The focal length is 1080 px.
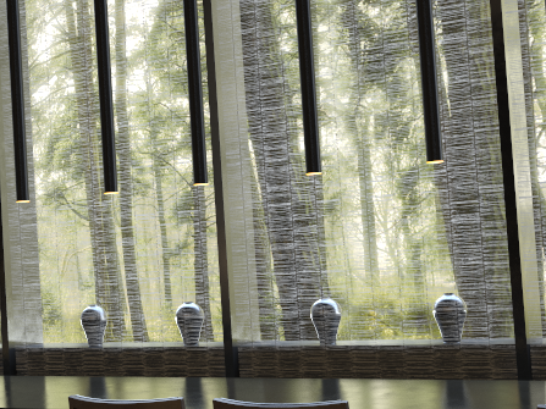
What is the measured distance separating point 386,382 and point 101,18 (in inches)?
78.2

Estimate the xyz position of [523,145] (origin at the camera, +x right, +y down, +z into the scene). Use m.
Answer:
(1.18, -0.28, 5.32)

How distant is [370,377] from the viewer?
5.44m

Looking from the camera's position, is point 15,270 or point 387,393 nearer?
point 387,393

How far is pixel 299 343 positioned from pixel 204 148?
154cm

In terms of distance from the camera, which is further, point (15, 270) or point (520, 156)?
point (15, 270)

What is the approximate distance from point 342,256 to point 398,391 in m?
1.22

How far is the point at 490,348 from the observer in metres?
5.19

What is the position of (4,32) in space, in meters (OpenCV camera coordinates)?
(-1.65, -1.06, 6.50)

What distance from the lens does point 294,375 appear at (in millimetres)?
5606

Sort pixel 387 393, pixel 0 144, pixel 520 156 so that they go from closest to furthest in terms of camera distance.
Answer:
pixel 387 393 → pixel 520 156 → pixel 0 144

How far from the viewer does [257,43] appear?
5.72m

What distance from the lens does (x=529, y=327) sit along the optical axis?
202 inches

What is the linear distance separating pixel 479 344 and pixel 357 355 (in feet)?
2.00

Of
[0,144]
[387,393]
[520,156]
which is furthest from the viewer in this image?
[0,144]

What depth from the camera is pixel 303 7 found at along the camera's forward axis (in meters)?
4.25

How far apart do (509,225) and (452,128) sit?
13.7 metres

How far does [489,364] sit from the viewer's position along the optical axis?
5196mm

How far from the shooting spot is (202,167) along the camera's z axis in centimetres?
444

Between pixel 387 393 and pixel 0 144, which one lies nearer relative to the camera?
pixel 387 393

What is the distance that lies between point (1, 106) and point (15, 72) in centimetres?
164

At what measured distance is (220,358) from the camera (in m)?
5.79

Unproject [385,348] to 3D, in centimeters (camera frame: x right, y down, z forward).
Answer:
(55, 71, 541)
